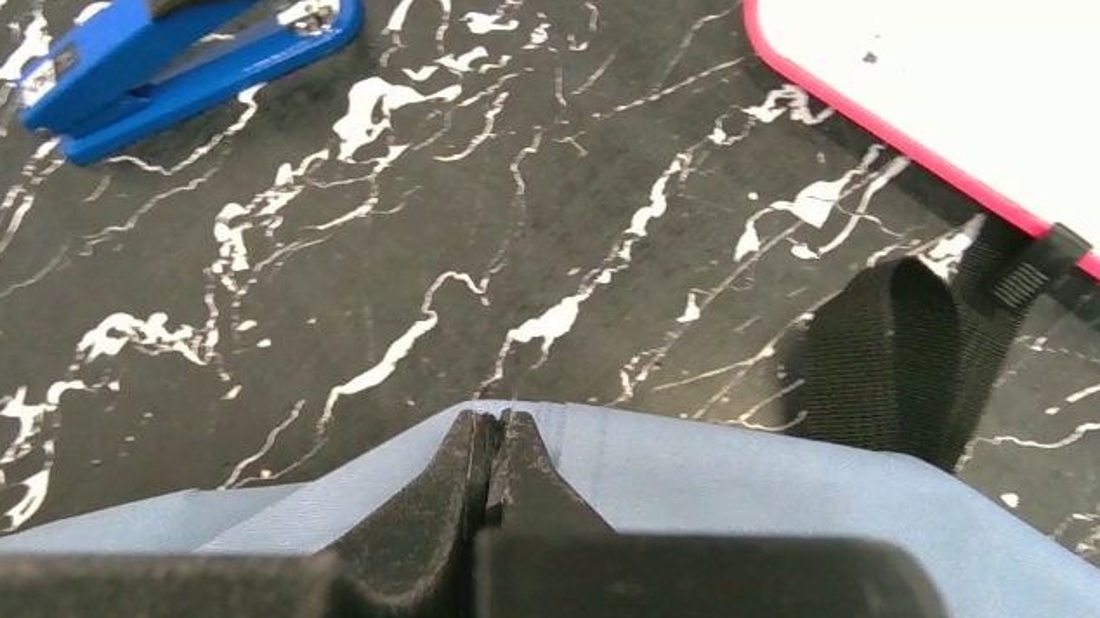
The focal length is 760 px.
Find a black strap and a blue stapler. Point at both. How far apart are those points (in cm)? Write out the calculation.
Black strap: at (910, 335), depth ≈ 24.1 cm
Blue stapler: at (122, 80), depth ≈ 31.6 cm
Difference across the image ≈ 31.5 cm
Depth difference = 31.6 - 24.1 = 7.5 cm
Total distance = √(difference across the image² + depth difference²) = √(31.5² + 7.5²) = 32.4 cm
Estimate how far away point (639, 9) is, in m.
0.311
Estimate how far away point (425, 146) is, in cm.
31.6
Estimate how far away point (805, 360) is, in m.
0.270
